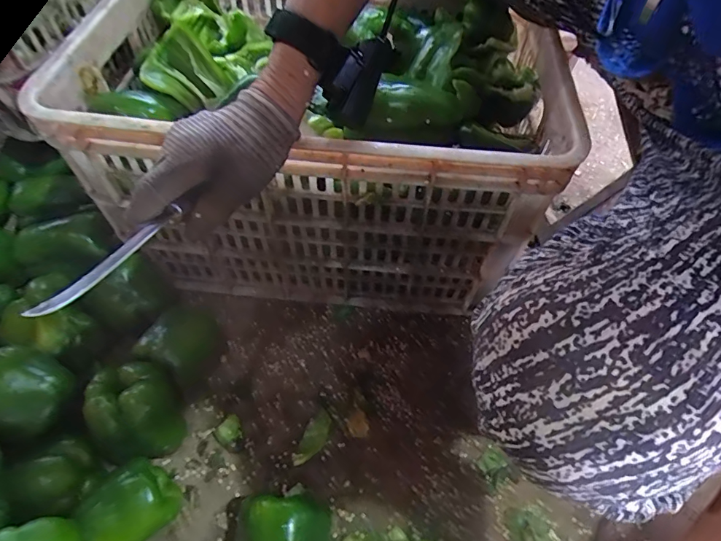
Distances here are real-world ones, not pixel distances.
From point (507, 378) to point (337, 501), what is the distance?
0.386m

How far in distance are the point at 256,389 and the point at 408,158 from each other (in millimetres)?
338

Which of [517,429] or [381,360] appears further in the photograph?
[381,360]

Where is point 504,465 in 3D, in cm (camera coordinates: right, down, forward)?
(16.4, 22.2, 51.1)

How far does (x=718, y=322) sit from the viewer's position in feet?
0.499

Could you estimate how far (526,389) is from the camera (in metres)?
0.168

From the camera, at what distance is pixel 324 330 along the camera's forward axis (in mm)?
600

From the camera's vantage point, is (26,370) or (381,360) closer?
(26,370)

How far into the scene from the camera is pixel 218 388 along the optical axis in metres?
0.555

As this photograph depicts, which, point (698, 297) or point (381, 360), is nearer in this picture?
point (698, 297)

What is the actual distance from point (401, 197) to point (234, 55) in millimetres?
305

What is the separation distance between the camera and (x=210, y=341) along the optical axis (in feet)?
1.848

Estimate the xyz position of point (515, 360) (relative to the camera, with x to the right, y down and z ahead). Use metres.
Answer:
(0.060, 0.035, 0.172)

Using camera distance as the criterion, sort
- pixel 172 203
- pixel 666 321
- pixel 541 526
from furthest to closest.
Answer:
pixel 541 526 → pixel 172 203 → pixel 666 321

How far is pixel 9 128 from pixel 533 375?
0.722m

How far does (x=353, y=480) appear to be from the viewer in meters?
0.501

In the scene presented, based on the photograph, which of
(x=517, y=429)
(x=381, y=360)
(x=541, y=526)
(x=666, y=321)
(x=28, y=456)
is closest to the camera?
(x=666, y=321)

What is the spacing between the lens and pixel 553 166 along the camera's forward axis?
388 mm

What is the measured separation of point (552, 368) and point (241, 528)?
1.228 ft

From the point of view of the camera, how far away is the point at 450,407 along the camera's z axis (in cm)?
54.6

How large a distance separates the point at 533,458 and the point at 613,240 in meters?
0.097

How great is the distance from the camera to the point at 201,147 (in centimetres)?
31.2

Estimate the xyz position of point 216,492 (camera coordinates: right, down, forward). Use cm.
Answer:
(-15.4, 24.0, 49.4)
